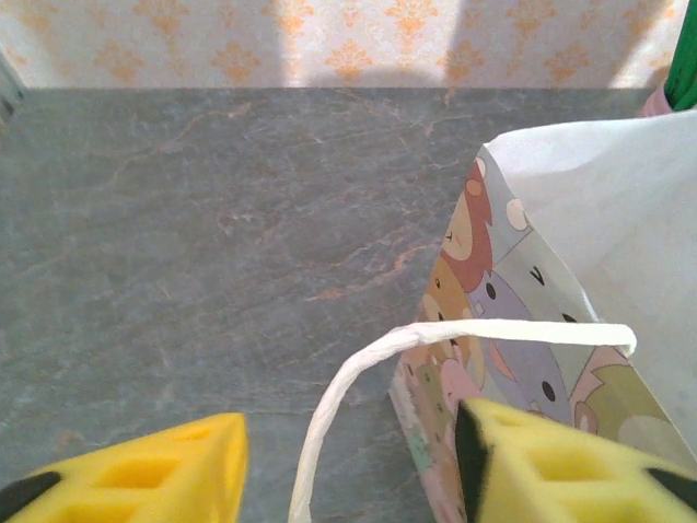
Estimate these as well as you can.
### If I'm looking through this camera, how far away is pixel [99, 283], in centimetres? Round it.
Estimated at 40 centimetres.

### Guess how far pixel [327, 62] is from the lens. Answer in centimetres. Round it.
Pixel [327, 62] sits about 54 centimetres away.

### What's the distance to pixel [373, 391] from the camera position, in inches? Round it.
About 14 inches.

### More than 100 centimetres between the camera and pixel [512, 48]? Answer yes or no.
no

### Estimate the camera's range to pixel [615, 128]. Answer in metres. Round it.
I'd say 0.14 metres.

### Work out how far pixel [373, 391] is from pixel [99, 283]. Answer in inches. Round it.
That's roughly 11 inches.

